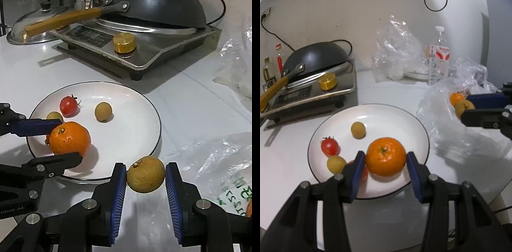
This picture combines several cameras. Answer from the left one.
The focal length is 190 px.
[request] gripper aperture needed for the brownish-yellow fruit at 145,174 in inches?
[reply] 1.0
[request] distance from camera to the brownish-yellow fruit at 145,174 in inches?
[reply] 4.5
